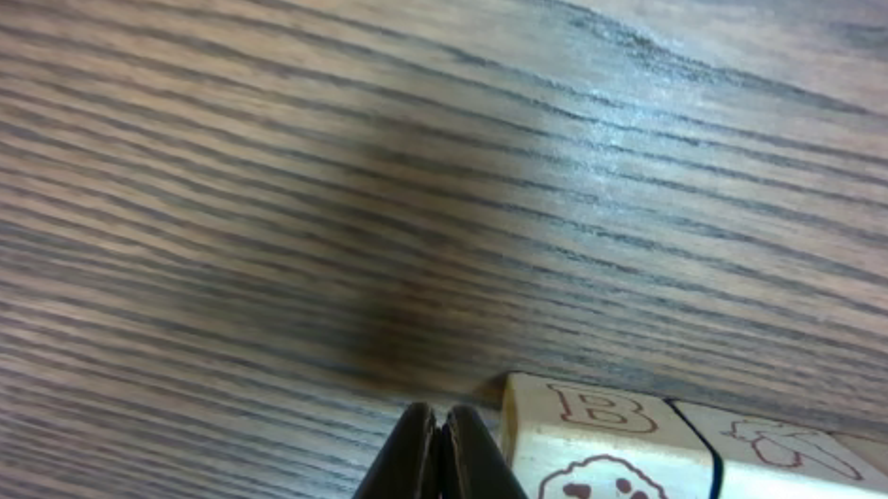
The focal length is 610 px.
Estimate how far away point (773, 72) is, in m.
0.117
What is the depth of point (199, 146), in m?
0.125
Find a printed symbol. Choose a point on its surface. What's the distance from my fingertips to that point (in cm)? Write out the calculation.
Where the fingertips would meet: pixel (435, 438), depth ≈ 9.5 cm
Printed symbol: pixel (785, 445), depth ≈ 10.4 cm
Ahead = object depth - fingertip depth = 10.4 - 9.5 = 0.9 cm
Right of the fingertips ≈ 6.0 cm
Down from the fingertips ≈ 0.5 cm
Distance = √(ahead² + right² + down²) = √(0.9² + 6.0² + 0.5²) = 6.1 cm
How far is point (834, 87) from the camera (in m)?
0.116
